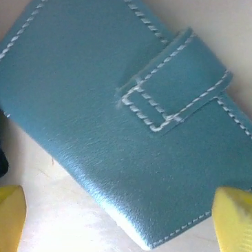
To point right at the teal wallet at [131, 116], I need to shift 0.2 in to the right and 1.0 in up.
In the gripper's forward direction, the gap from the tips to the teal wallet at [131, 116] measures 0.6 in.
